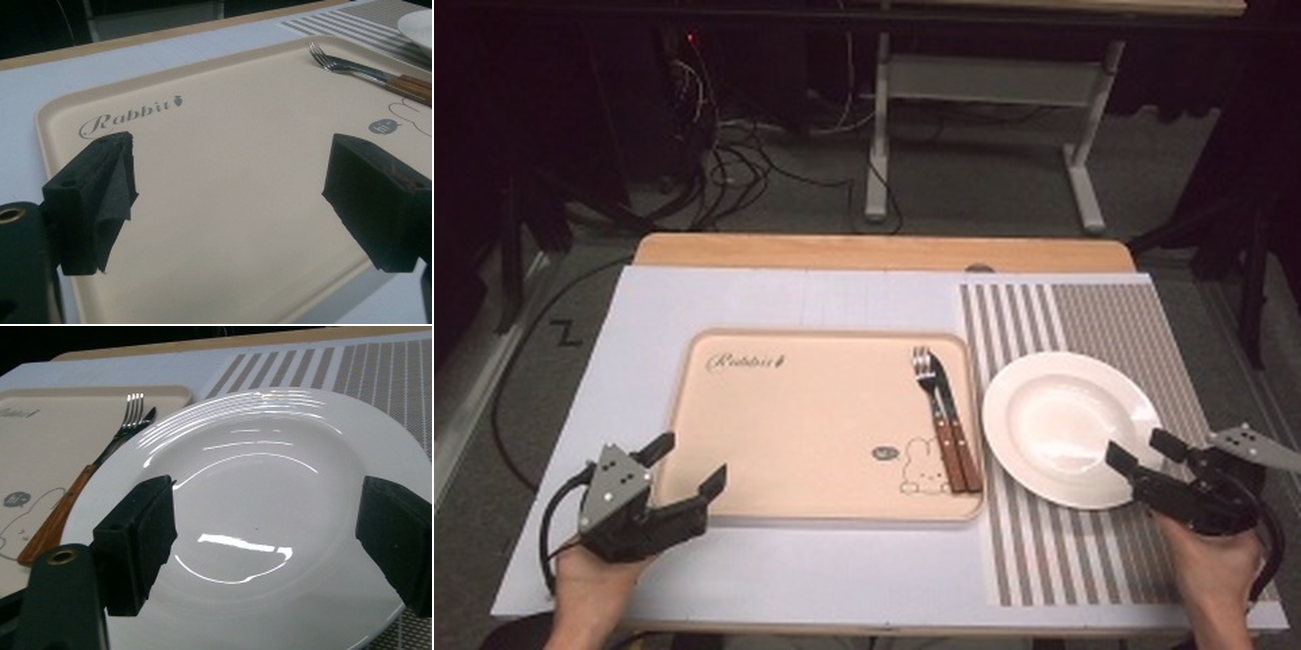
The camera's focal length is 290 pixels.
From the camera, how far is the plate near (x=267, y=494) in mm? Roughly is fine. Around 195 mm
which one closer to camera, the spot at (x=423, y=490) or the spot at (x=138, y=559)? The spot at (x=138, y=559)
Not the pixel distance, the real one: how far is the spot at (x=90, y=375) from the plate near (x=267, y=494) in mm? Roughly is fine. Around 412 mm
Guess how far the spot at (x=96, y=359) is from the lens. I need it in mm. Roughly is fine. Around 545 mm
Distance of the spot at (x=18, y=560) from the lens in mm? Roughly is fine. Around 214 mm
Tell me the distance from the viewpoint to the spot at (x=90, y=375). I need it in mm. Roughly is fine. Around 483 mm
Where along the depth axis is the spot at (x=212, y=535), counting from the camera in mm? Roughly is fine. Around 185 mm
